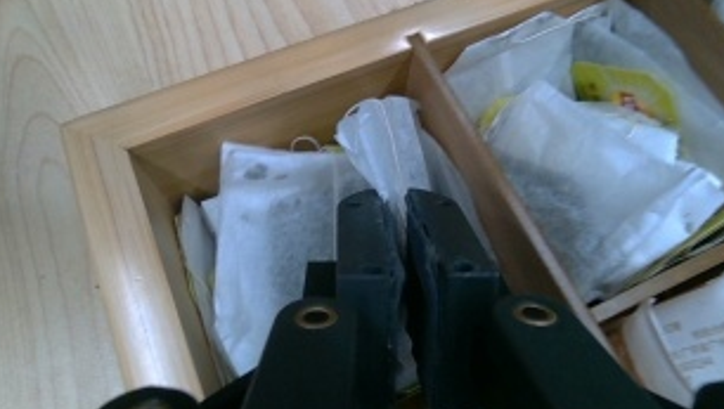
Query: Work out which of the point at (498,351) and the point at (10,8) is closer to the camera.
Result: The point at (498,351)
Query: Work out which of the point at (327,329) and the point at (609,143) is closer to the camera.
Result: The point at (327,329)
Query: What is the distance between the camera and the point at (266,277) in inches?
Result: Approximately 3.7 inches
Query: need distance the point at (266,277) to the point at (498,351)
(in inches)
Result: Approximately 1.8 inches
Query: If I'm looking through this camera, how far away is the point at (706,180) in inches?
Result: Approximately 4.0 inches
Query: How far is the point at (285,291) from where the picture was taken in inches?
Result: Approximately 3.7 inches
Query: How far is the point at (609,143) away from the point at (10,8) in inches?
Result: Approximately 9.1 inches
